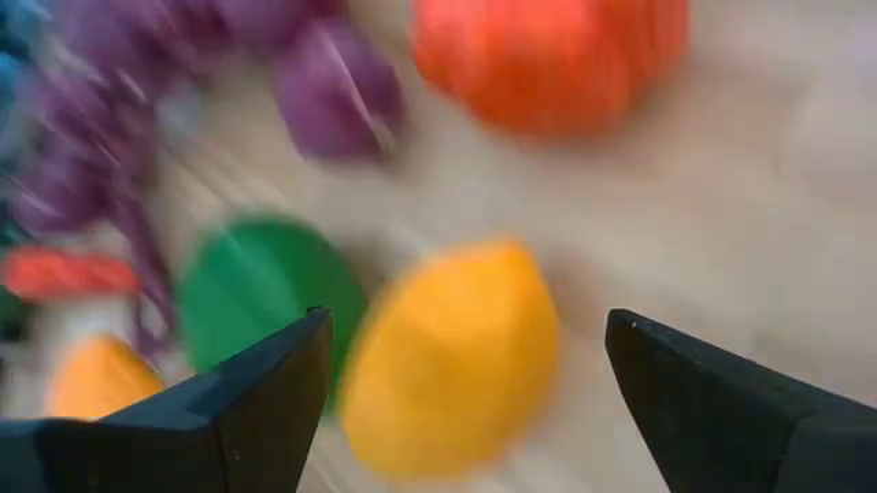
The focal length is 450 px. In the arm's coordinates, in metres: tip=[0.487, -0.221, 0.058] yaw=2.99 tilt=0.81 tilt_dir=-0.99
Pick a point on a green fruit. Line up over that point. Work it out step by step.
Green fruit: pixel (269, 271)
Where the gripper would land: (494, 327)
Gap right in the image ≈ -0.073 m
Gap up in the image ≈ 0.019 m
Image right, in the arm's axes = (cos(yaw), sin(yaw)) = (cos(2.99), sin(2.99)) = (-0.989, 0.151)
Image up, in the arm's axes = (-sin(yaw), cos(yaw)) = (-0.151, -0.989)
Move = gap right × image right + gap up × image up = -0.073 × (-0.989, 0.151) + 0.019 × (-0.151, -0.989) = (0.069, -0.030) m
Target = tip + move = (0.487, -0.221) + (0.069, -0.030) = (0.556, -0.251) m
Distance to move = √(0.069² + (-0.030)²) = 0.075 m
Lined up before moving (within 0.02 m)? 0.075 ≥ 0.02, so no
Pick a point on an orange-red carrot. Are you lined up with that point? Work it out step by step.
Orange-red carrot: pixel (47, 274)
Where the gripper would land: (494, 327)
Gap right in the image ≈ -0.348 m
Gap up in the image ≈ 0.045 m
Image right, in the arm's axes = (cos(yaw), sin(yaw)) = (cos(2.99), sin(2.99)) = (-0.989, 0.151)
Image up, in the arm's axes = (-sin(yaw), cos(yaw)) = (-0.151, -0.989)
Move = gap right × image right + gap up × image up = -0.348 × (-0.989, 0.151) + 0.045 × (-0.151, -0.989) = (0.337, -0.097) m
Target = tip + move = (0.487, -0.221) + (0.337, -0.097) = (0.824, -0.318) m
Distance to move = √(0.337² + (-0.097)²) = 0.351 m
Lined up (within 0.02 m)? 0.351 ≥ 0.02, so no
